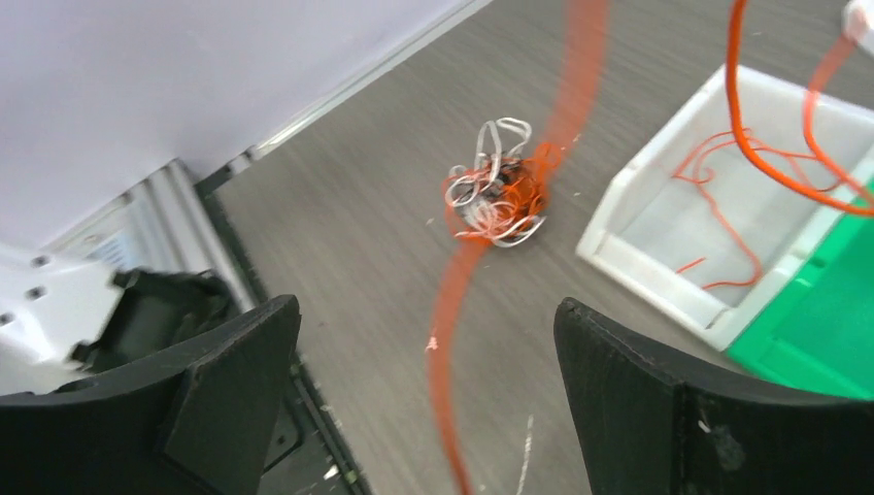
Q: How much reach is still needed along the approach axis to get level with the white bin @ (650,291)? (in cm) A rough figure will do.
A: 10 cm.
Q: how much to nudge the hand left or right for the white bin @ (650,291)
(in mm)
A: 160 mm right.
